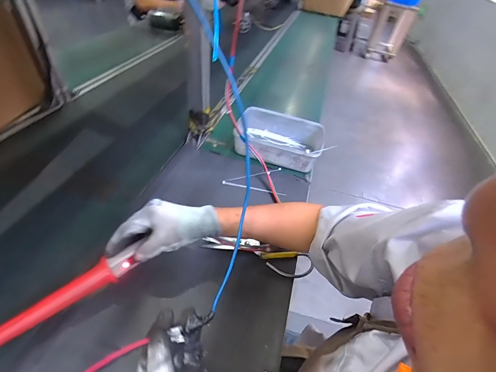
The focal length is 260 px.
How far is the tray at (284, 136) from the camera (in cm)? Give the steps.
Endpoints: (233, 131), (320, 155)
True span ~ 24.0 cm
Span in the image = sqrt((320 - 233)**2 + (155 - 131)**2) = 90 px
Depth = focal length * true span / span in the image = 260 * 24.0 / 90 = 69.3 cm
